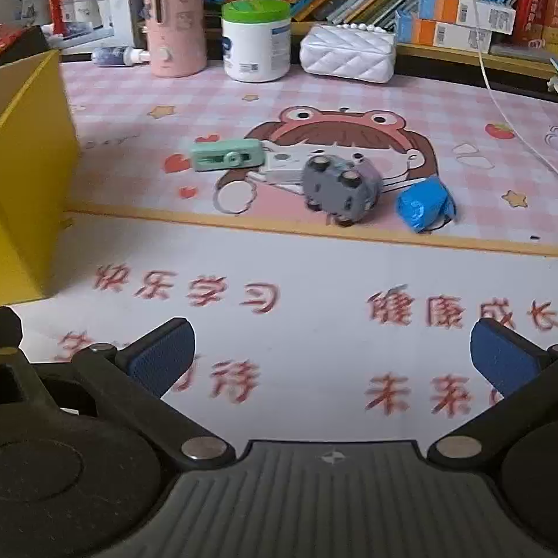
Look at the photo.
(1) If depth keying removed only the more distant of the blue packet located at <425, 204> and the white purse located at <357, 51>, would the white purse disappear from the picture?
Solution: yes
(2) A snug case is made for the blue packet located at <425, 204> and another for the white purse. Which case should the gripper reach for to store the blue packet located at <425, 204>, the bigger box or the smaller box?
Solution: the smaller box
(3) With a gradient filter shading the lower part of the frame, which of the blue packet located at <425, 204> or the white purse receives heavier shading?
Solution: the blue packet
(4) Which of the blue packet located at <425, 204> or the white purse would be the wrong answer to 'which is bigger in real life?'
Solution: the blue packet
